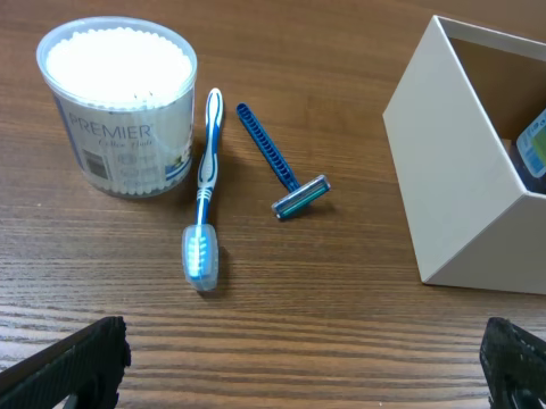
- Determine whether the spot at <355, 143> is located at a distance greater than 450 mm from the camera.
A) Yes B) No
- B
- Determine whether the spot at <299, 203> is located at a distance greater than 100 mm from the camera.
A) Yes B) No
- A
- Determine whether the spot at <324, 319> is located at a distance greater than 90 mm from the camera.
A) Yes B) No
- A
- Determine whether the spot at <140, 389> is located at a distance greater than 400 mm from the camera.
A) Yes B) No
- B
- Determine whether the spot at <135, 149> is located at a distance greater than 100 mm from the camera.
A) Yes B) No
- A
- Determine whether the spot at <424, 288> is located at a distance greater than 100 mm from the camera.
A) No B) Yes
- B
